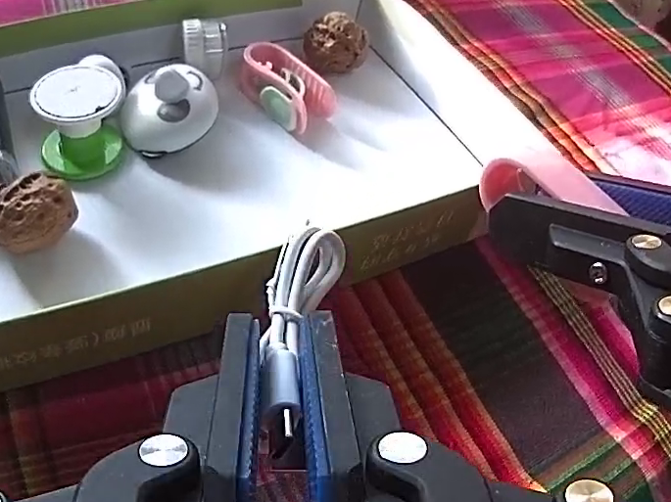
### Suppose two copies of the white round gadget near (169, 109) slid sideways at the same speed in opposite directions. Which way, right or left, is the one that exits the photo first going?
left

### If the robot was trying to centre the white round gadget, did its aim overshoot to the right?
yes

